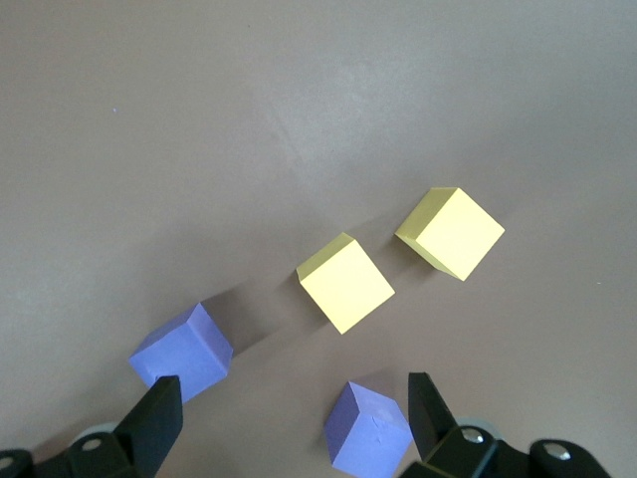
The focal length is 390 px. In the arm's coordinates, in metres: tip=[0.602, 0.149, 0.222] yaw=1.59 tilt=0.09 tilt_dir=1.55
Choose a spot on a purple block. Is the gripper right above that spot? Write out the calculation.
Purple block: at (186, 348)
Spot straight below the gripper: (286, 273)
Gap right in the image ≈ -0.087 m
Gap up in the image ≈ -0.049 m
Image right, in the arm's axes = (cos(yaw), sin(yaw)) = (cos(1.59), sin(1.59)) = (-0.019, 1.000)
Image up, in the arm's axes = (-sin(yaw), cos(yaw)) = (-1.000, -0.019)
Move = gap right * image right + gap up * image up = -0.087 * (-0.019, 1.000) + (-0.049) * (-1.000, -0.019) = (0.051, -0.086) m
New position = tip + move = (0.602, 0.149) + (0.051, -0.086) = (0.653, 0.063) m
Length of the move = sqrt(0.051^2 + (-0.086)^2) = 0.100 m
Lined up (within 0.02 m)? 0.100 >= 0.02, so no
